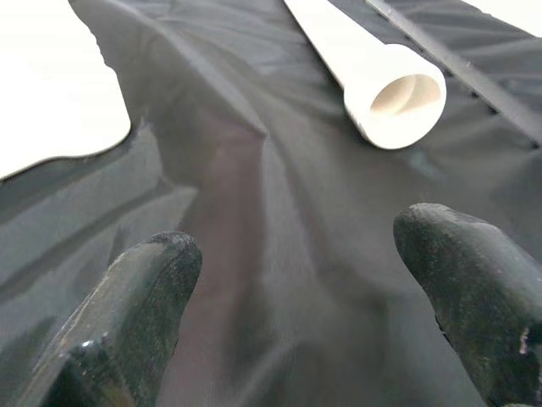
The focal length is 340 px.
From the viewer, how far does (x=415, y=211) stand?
0.307 feet

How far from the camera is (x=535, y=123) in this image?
19.6cm

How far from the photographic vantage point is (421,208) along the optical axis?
0.093 m

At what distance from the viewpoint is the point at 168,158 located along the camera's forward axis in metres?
0.198

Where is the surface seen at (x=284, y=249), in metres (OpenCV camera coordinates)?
(0.006, 0.021, 0.149)

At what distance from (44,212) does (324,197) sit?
0.136 metres

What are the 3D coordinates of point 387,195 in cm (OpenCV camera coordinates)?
(5.8, -0.3, 17.0)

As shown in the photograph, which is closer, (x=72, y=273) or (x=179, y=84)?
(x=72, y=273)

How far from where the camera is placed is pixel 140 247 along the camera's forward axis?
0.082 meters

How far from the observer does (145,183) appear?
183mm

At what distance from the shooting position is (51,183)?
0.180m

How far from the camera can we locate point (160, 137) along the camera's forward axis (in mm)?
212

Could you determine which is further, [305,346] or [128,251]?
[305,346]

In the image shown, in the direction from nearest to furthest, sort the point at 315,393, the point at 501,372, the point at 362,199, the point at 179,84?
the point at 501,372
the point at 315,393
the point at 362,199
the point at 179,84

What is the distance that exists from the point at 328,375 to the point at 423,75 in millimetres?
144

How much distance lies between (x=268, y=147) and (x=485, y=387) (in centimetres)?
14.6

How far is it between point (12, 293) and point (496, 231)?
165 millimetres

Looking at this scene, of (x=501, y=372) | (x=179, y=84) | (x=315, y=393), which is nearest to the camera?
(x=501, y=372)

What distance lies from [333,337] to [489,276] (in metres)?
0.072

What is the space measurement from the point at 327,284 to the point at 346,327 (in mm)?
18

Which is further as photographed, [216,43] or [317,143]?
[216,43]

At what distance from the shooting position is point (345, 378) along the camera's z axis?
0.115 meters

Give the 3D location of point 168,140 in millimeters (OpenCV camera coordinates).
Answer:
(-62, -37, 209)
